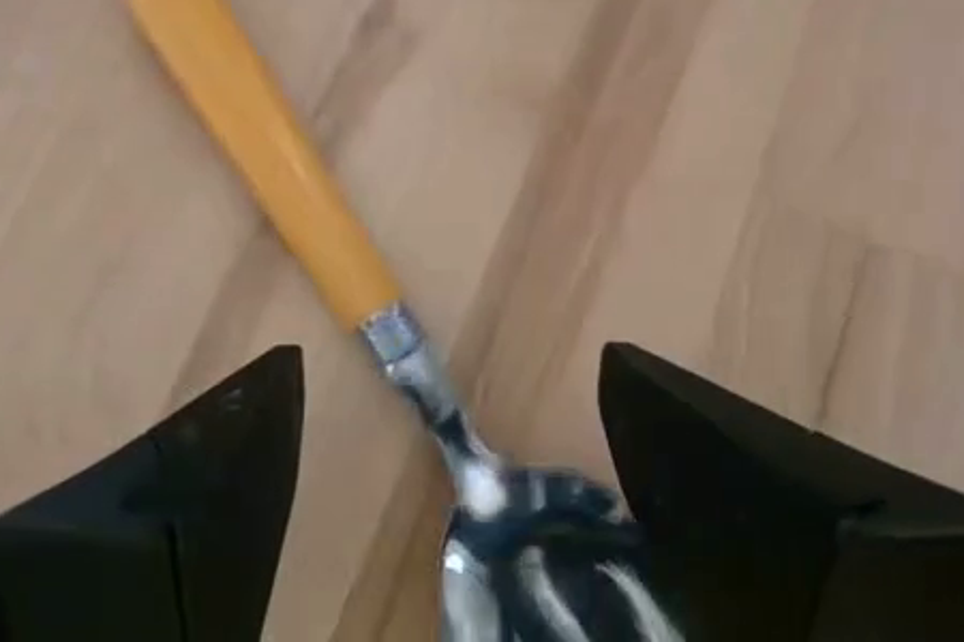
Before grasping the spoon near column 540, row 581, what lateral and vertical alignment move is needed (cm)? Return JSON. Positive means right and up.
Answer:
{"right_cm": 1.8, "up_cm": -3.8}
